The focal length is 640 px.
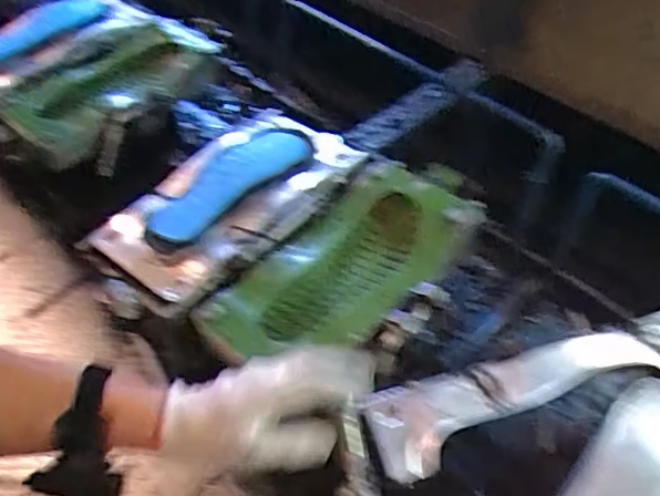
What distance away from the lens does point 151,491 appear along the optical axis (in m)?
1.402

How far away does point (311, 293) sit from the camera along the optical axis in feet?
2.605

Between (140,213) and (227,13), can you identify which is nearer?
(140,213)

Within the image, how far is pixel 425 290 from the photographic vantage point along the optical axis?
2.422ft

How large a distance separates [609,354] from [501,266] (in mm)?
288

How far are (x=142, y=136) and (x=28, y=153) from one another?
0.643 feet

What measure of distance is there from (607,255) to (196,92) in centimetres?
73.9

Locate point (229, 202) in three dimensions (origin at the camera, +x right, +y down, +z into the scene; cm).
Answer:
(-13.3, -6.1, 84.6)

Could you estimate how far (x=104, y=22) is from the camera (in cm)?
112.8

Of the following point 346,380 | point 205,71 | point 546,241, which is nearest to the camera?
point 346,380

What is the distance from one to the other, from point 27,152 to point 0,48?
0.542 feet

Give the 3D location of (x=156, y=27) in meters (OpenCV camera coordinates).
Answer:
(-0.307, -0.391, 1.131)

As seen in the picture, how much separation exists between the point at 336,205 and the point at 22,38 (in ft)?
1.911

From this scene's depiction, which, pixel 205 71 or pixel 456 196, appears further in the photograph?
pixel 205 71

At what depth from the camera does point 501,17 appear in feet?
3.693

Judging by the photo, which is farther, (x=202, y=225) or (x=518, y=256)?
(x=518, y=256)

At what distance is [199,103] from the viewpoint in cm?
117.9

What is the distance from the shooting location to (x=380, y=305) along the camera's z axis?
761mm

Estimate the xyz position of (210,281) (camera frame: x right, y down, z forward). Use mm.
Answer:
(-145, 41, 781)

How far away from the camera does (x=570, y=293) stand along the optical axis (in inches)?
35.81

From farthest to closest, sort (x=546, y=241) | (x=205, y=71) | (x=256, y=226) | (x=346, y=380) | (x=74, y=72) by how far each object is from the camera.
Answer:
(x=205, y=71) → (x=74, y=72) → (x=546, y=241) → (x=256, y=226) → (x=346, y=380)

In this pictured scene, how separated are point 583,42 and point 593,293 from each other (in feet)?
1.607

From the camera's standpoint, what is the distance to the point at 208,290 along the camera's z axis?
2.532ft
